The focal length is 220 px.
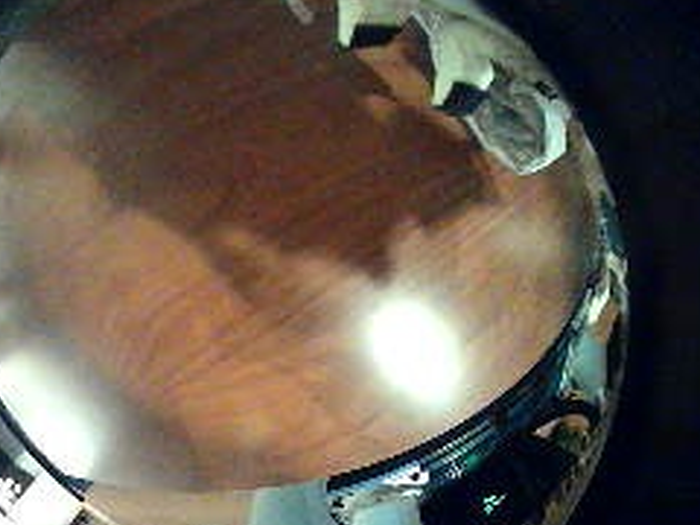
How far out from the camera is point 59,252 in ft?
0.155

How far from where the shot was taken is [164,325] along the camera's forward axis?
0.241 feet

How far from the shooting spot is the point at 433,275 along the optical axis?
0.352ft

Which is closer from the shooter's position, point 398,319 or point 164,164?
point 164,164

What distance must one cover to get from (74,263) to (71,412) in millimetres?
159

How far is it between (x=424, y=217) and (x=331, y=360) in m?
0.076

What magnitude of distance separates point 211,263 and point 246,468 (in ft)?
0.482

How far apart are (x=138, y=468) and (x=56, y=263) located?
20.1cm

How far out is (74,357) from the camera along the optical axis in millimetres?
52

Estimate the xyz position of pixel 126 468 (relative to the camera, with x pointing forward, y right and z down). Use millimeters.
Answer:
(68, -184, 199)

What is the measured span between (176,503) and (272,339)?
5.651ft

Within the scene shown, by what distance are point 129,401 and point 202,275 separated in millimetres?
109

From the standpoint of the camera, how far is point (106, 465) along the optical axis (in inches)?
2.33

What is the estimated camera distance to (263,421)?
0.096m

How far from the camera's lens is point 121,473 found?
6.6 centimetres

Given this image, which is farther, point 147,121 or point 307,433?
point 307,433

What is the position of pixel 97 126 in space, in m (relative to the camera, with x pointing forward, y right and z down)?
(0.051, -0.106, -0.080)

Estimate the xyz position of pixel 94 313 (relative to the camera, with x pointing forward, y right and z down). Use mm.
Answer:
(59, -131, 22)

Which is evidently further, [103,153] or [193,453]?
[193,453]

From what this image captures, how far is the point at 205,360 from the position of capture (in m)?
0.082

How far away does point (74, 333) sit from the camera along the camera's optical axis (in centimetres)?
5.2
